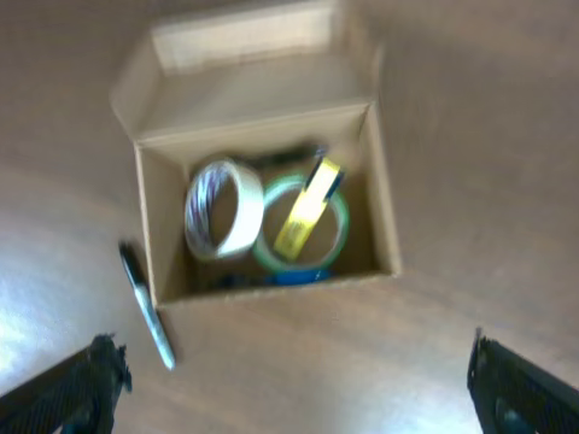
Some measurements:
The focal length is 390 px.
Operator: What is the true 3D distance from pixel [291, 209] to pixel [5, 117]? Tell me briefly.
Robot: About 33.4 centimeters apart.
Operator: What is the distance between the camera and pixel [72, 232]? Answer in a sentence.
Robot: That's 41.8 centimeters.
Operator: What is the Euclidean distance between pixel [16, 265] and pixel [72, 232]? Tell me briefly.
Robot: 7.2 centimeters
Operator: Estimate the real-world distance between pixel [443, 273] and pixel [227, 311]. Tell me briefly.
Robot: ~22.0 centimeters
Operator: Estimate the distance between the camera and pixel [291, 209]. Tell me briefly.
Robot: Approximately 38.5 centimeters.
